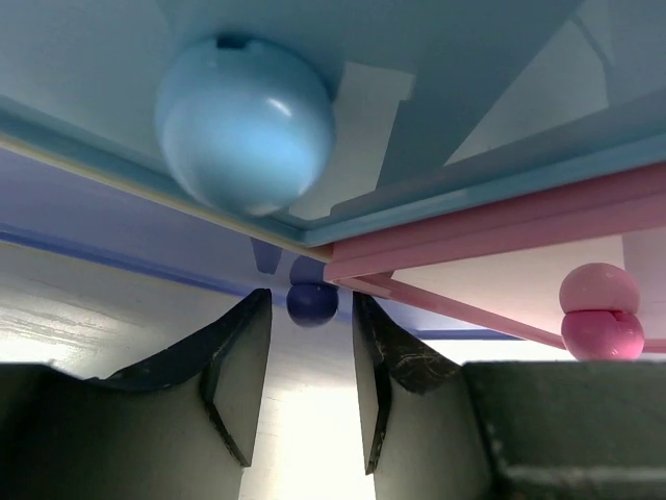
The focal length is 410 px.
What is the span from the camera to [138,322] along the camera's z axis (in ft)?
0.48

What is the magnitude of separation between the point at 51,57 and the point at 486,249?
2.78 inches

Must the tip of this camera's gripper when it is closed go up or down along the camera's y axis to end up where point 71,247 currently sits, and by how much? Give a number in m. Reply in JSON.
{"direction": "up", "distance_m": 0.019}

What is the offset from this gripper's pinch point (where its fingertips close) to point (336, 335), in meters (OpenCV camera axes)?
(0.011, 0.025, 0.058)

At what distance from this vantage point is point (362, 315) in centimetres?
11.5

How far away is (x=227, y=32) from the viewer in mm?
45

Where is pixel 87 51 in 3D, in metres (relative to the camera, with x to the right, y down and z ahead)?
(-0.030, -0.025, 0.051)

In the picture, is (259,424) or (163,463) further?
(259,424)

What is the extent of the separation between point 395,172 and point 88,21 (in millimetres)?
47

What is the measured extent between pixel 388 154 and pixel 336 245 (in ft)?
0.13

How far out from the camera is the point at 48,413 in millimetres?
34

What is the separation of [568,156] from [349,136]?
0.107 feet

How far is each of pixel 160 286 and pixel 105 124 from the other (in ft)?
0.32

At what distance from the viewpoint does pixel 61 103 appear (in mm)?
61

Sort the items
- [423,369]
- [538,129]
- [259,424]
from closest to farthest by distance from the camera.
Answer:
[538,129]
[423,369]
[259,424]

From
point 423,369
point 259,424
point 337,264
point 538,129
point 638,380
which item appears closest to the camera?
point 638,380

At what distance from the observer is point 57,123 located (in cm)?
6.6

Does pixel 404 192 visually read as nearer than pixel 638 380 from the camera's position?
No

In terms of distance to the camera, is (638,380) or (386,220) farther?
(386,220)

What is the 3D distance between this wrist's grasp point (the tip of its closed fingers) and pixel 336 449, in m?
0.09

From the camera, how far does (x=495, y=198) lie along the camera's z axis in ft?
0.22

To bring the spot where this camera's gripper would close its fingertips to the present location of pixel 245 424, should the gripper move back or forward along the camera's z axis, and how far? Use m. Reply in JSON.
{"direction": "back", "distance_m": 0.053}

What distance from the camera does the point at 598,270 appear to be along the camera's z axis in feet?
0.32

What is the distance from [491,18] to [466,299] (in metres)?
0.11

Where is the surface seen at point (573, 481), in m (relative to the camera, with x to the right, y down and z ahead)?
(0.018, 0.016, 0.029)

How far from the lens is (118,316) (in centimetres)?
14.2

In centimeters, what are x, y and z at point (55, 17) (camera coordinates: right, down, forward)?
(-3.1, -2.7, 4.7)
